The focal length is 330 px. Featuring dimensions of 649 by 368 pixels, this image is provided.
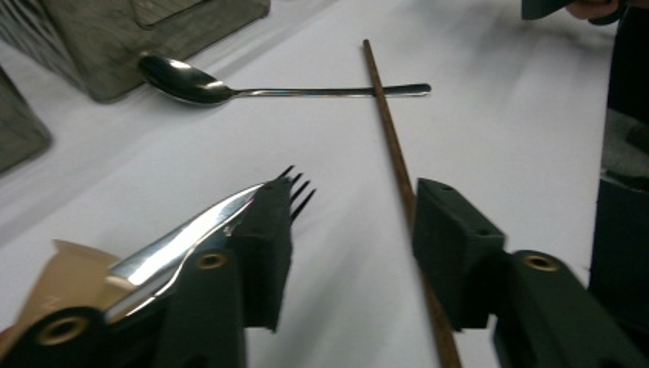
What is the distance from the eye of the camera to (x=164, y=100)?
194 mm

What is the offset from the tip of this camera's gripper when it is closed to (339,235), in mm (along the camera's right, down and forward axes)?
(-3, 18, 48)

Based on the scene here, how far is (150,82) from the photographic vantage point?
0.175 m

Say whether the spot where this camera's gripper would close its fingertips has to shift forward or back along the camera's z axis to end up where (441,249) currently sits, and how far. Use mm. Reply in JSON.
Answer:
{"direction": "back", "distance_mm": 31}

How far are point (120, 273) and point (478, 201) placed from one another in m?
0.179

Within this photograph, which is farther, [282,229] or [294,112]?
[294,112]

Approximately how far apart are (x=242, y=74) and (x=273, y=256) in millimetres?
174

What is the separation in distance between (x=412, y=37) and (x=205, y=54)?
0.167 meters

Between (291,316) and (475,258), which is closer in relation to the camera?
(475,258)

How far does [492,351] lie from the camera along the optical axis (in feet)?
0.464

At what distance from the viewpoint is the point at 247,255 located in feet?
0.239

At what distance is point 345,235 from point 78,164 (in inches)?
5.32

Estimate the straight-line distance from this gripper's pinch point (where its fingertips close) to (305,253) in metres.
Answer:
0.051

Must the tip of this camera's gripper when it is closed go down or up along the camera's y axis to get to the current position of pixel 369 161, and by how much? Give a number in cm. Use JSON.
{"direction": "up", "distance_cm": 2.0}

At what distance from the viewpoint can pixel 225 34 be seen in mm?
232

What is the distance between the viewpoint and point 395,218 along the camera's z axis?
172 mm

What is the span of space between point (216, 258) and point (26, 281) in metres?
0.114

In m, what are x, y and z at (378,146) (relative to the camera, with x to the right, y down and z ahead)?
(0.033, -0.022, 0.200)

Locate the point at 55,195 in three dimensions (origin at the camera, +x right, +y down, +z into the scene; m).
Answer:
(-0.123, 0.005, 0.151)

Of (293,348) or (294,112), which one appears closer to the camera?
(293,348)

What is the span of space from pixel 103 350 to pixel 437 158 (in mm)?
185

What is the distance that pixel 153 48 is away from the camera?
0.617 feet

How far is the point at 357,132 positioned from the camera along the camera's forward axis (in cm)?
20.3

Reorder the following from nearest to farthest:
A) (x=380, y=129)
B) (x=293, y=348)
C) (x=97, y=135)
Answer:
(x=293, y=348), (x=97, y=135), (x=380, y=129)

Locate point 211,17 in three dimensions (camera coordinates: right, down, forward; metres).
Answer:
(-0.073, -0.107, 0.213)

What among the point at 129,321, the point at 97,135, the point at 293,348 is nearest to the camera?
the point at 129,321

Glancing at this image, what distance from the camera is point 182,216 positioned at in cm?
15.5
